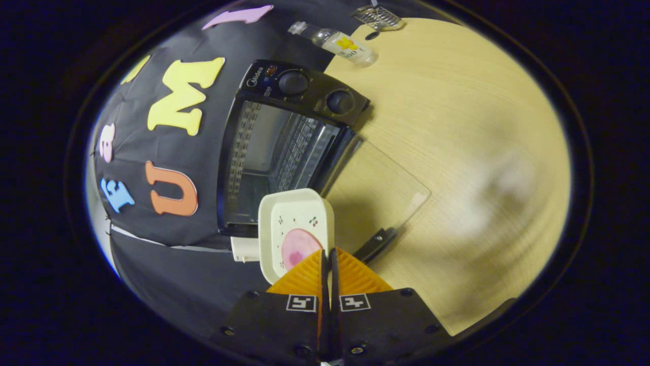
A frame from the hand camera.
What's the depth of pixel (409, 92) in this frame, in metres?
0.171 metres.
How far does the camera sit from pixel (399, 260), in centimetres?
17.3 centimetres.
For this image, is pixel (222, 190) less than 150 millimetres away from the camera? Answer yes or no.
No.
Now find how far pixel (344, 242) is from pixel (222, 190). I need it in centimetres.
23.5 centimetres.
